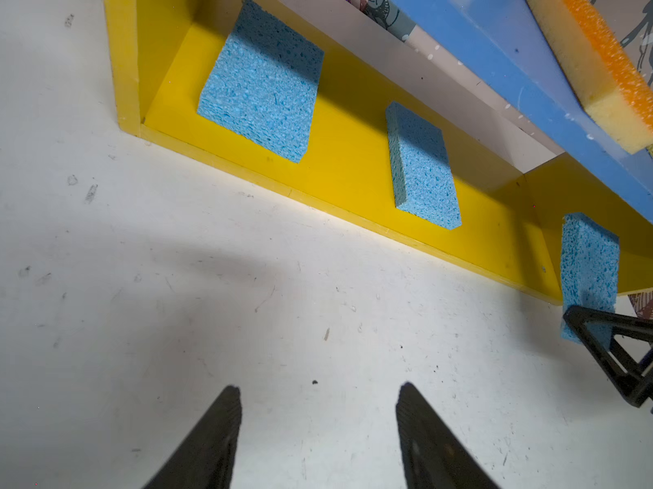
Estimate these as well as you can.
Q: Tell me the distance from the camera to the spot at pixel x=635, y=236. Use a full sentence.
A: The camera is separated from the spot at pixel x=635, y=236 by 32.5 cm.
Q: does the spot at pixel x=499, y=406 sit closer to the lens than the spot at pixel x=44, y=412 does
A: No
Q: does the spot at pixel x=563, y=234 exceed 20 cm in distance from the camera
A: Yes
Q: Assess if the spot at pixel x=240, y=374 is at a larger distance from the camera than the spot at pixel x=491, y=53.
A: Yes
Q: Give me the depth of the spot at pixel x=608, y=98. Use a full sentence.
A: Along the camera's viewing axis, the spot at pixel x=608, y=98 is 14.8 cm out.
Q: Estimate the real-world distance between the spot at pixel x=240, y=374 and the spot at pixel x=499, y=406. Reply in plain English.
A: Straight-line distance, the spot at pixel x=240, y=374 to the spot at pixel x=499, y=406: 23.7 cm.
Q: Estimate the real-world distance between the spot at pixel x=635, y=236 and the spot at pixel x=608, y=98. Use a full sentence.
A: The segment joining the spot at pixel x=635, y=236 and the spot at pixel x=608, y=98 has a length of 27.8 cm.
